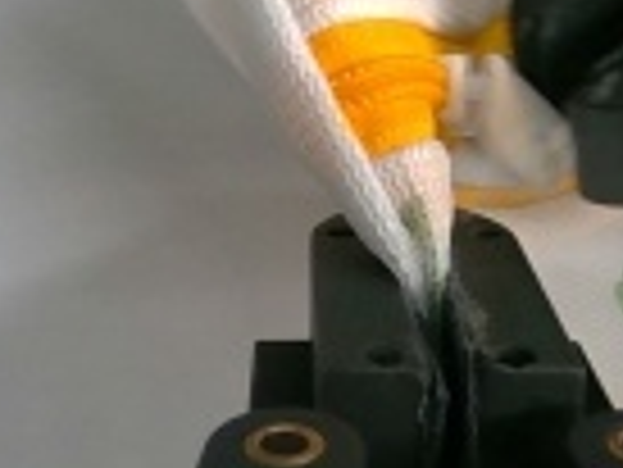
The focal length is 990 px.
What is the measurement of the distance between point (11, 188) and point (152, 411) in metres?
0.036

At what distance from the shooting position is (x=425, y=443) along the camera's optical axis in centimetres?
8.2

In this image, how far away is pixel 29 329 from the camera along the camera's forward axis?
12.7cm

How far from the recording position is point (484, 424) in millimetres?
77

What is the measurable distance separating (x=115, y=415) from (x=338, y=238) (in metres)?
0.044

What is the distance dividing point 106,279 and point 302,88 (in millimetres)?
57

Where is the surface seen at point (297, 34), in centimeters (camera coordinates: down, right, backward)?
(-1.9, -0.1, -9.3)

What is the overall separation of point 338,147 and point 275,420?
30 millimetres

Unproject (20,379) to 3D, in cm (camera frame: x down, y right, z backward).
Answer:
(1.8, -3.6, -12.3)

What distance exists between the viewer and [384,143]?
0.097m

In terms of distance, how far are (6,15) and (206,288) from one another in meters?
0.051

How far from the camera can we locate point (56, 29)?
153 mm

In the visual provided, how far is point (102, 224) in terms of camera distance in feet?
0.463

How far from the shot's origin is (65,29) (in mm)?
154

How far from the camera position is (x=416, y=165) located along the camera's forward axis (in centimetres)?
9.7

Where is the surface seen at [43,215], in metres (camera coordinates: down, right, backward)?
(-0.003, -0.037, -0.136)

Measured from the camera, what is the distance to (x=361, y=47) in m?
0.096
